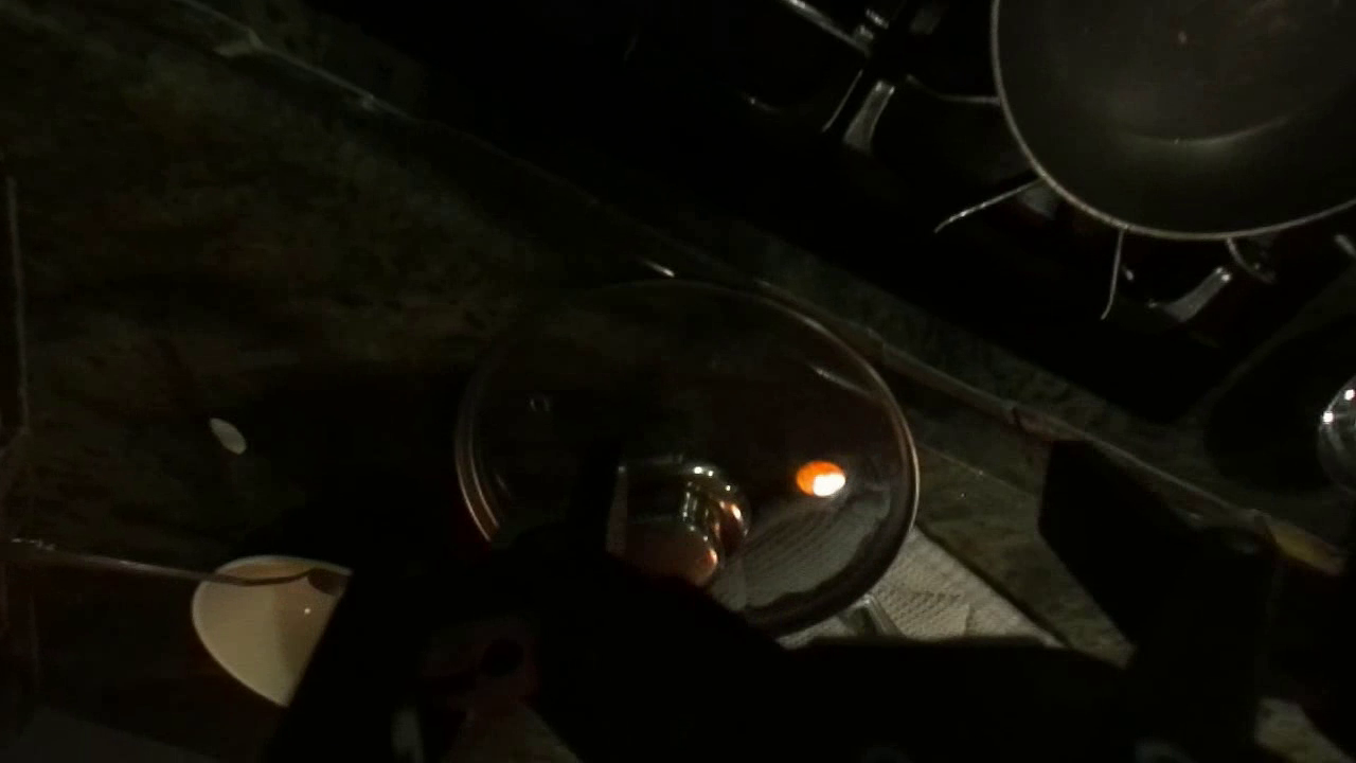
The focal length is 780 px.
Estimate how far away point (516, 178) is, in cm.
28.6
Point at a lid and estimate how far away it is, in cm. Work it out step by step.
Location: (675, 372)
Opposite edges: (479, 370), (914, 511)
Apparent span = sqrt((914 - 479)^2 + (511 - 370)^2) = 457 px
Physical span ≈ 18.7 cm
Depth = focal length * physical span / apparent span = 780 * 18.7 / 457 = 31.9 cm
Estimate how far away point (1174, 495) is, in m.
0.504
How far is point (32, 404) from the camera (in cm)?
35.4
